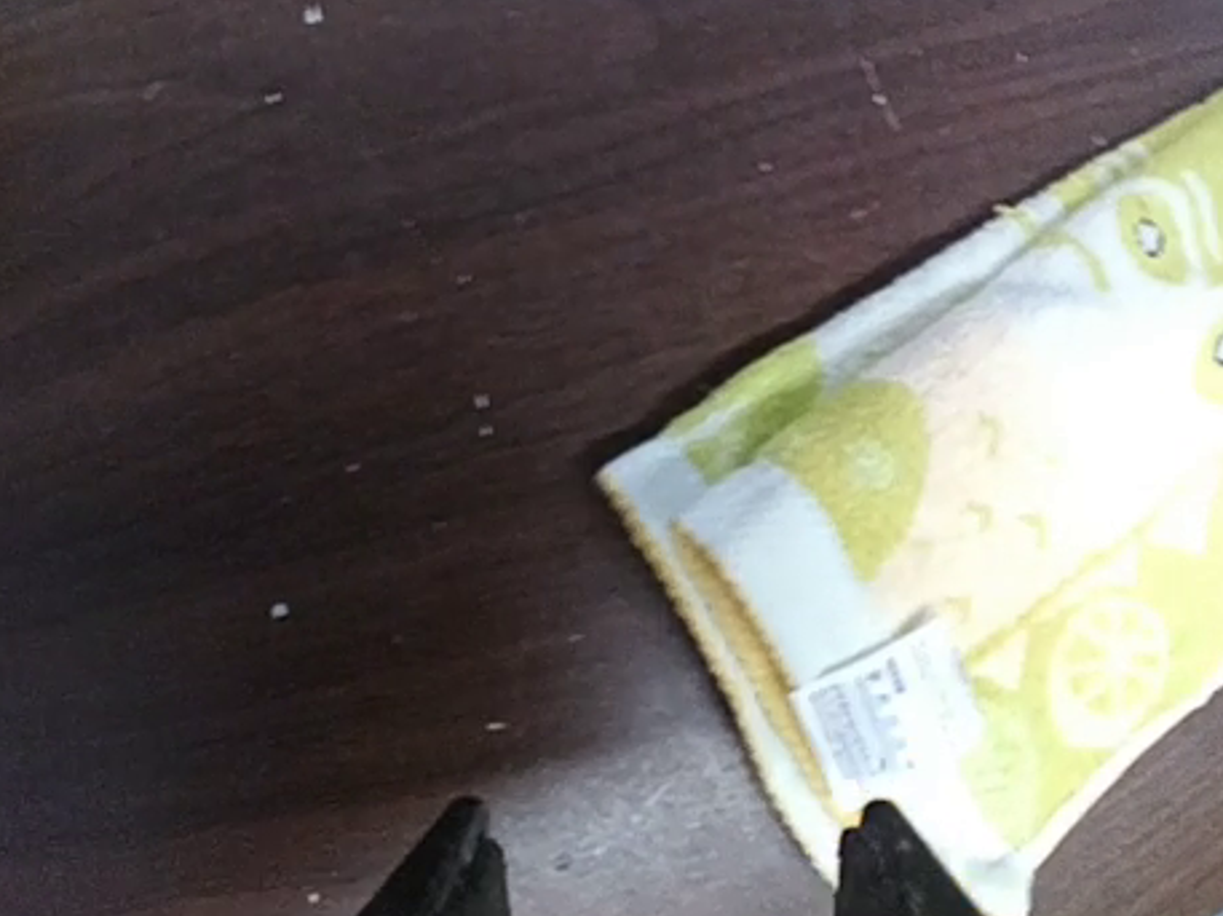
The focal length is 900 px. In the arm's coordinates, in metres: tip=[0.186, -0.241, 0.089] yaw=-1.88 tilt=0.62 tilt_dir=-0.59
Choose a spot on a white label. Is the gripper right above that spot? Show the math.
White label: pixel (892, 713)
Spot straight below the gripper: (591, 710)
Error right in the picture ~ 0.055 m
Error up in the picture ~ 0.001 m
Picture right, in the arm's axes = (cos(yaw), sin(yaw)) = (cos(-1.88), sin(-1.88)) = (-0.304, -0.953)
Picture up, in the arm's axes = (-sin(yaw), cos(yaw)) = (0.953, -0.304)
Move = error right * picture right + error up * picture up = 0.055 * (-0.304, -0.953) + 0.001 * (0.953, -0.304) = (-0.016, -0.053) m
New position = tip + move = (0.186, -0.241) + (-0.016, -0.053) = (0.170, -0.294) m
Distance to move = sqrt((-0.016)**2 + (-0.053)**2) = 0.055 m
Lined up (within 0.02 m)? 0.055 >= 0.02, so no
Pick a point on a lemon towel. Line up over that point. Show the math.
Lemon towel: pixel (1087, 445)
Spot straight below the gripper: (591, 710)
Error right in the picture ~ 0.104 m
Error up in the picture ~ 0.053 m
Picture right, in the arm's axes = (cos(yaw), sin(yaw)) = (cos(-1.88), sin(-1.88)) = (-0.304, -0.953)
Picture up, in the arm's axes = (-sin(yaw), cos(yaw)) = (0.953, -0.304)
Move = error right * picture right + error up * picture up = 0.104 * (-0.304, -0.953) + 0.053 * (0.953, -0.304) = (0.019, -0.115) m
New position = tip + move = (0.186, -0.241) + (0.019, -0.115) = (0.205, -0.356) m
Distance to move = sqrt(0.019**2 + (-0.115)**2) = 0.117 m
Lined up to begin with (within 0.02 m)? 0.117 >= 0.02, so no
